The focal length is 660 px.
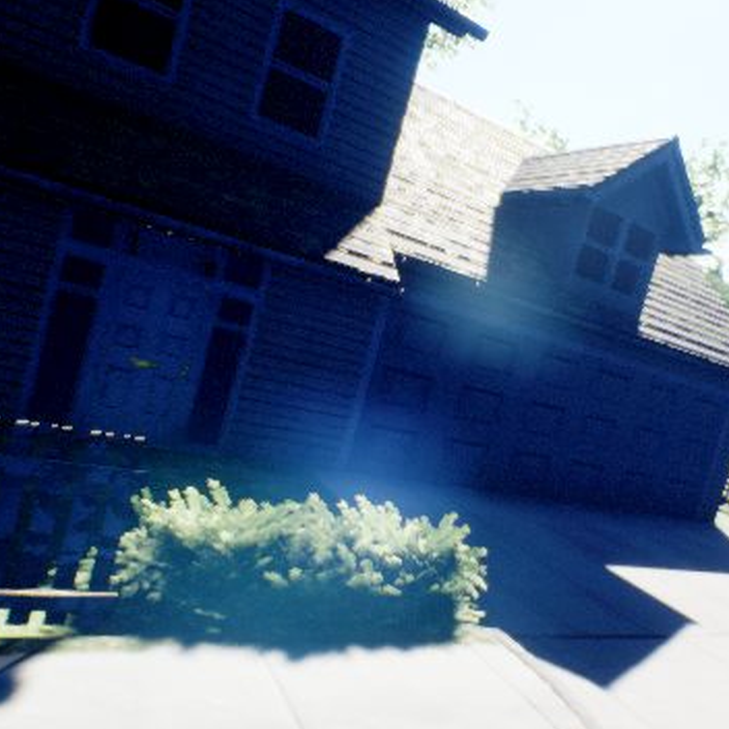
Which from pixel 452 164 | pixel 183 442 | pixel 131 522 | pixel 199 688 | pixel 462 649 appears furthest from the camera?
pixel 452 164

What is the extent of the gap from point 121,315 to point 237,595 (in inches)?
198

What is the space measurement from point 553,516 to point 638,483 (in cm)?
338

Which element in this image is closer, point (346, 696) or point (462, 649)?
point (346, 696)

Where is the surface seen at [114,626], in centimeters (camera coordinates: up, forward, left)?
(-173, 452, 161)

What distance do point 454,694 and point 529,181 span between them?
11.0 m

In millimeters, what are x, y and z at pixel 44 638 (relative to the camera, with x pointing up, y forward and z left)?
(-1596, 4029, 1822)

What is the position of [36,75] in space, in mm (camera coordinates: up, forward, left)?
(3228, 7997, 3620)

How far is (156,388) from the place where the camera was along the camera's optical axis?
9.09 m

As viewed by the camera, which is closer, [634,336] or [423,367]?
[423,367]

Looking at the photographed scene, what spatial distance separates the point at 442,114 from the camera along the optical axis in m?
14.6

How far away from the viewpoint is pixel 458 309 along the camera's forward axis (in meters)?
10.7

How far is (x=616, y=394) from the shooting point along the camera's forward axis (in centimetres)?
1250

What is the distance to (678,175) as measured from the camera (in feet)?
38.3

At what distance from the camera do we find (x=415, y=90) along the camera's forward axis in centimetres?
1482

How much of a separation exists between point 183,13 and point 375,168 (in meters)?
3.03

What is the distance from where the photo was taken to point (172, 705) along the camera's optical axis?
3670mm

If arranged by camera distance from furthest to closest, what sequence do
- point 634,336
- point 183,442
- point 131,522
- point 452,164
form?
point 452,164
point 634,336
point 183,442
point 131,522

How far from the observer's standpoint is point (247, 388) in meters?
9.54

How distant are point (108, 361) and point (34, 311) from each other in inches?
39.3

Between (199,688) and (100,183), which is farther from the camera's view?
(100,183)

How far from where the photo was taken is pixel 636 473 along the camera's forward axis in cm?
1311

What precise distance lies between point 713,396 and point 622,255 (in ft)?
13.7
